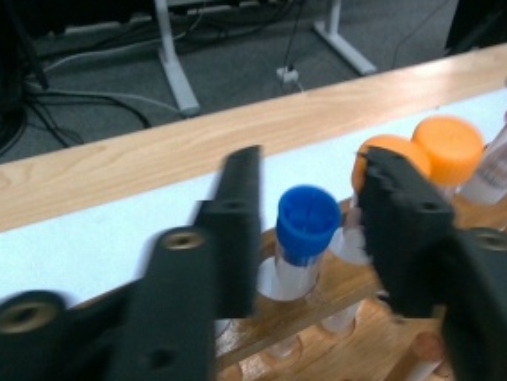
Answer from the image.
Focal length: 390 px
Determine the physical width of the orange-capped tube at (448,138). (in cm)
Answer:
2 centimeters.
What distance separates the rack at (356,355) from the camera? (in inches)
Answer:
7 inches.
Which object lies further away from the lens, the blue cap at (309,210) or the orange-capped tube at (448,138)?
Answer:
The orange-capped tube.
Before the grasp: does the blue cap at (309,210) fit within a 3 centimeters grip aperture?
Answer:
Yes.
